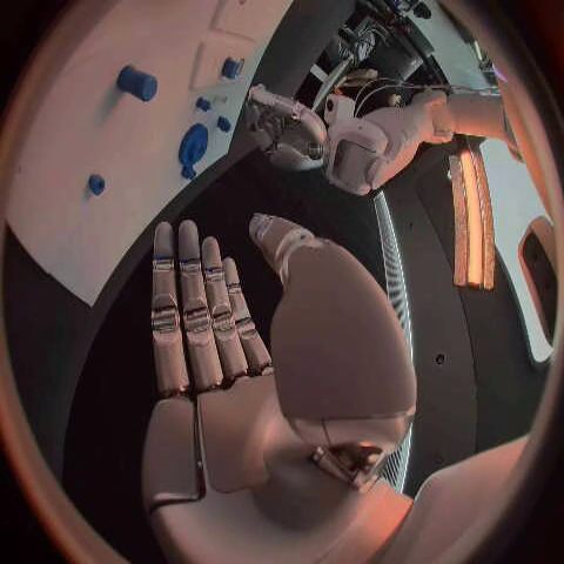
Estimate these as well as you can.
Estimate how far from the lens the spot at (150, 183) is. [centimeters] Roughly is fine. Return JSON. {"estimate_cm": 16}
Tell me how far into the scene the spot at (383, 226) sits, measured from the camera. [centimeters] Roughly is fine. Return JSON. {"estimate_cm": 208}
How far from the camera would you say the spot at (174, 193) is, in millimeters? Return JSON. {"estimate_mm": 239}
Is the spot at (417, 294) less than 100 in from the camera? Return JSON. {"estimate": true}
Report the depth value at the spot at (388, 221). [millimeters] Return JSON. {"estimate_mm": 2012}
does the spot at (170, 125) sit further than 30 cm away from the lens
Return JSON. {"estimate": false}
